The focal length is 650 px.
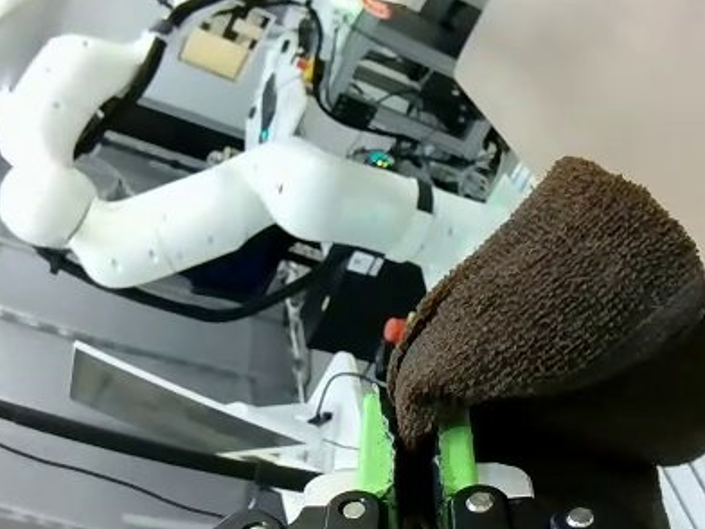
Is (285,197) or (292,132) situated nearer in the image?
(285,197)

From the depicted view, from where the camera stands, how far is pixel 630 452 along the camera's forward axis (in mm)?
143

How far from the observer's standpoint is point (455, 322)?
124 millimetres

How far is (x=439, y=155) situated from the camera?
8.252 feet

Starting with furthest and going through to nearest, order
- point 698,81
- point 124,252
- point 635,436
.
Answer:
point 124,252 → point 698,81 → point 635,436

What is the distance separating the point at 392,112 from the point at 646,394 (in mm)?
2330

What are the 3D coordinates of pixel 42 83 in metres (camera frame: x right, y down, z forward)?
(-0.353, -0.200, 0.670)

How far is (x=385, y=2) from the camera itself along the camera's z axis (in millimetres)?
585

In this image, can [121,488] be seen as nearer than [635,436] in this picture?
No

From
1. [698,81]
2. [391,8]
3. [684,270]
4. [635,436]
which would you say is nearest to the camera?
[684,270]

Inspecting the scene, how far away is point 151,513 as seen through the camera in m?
3.229

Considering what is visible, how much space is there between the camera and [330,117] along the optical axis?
227.9cm

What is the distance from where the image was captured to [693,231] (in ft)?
1.582

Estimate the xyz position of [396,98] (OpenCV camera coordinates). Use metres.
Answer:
(0.165, -0.633, 2.453)

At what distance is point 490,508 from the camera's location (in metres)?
0.098

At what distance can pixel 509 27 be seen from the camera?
2.814 feet

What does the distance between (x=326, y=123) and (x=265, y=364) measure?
2.048m

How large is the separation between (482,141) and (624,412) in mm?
2456

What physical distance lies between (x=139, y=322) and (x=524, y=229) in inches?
156.73

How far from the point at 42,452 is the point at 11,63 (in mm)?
2794

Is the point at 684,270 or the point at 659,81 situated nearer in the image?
the point at 684,270

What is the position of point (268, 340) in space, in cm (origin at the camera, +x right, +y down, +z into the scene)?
(-54.7, 49.9, 426.3)

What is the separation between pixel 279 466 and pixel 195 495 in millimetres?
3102
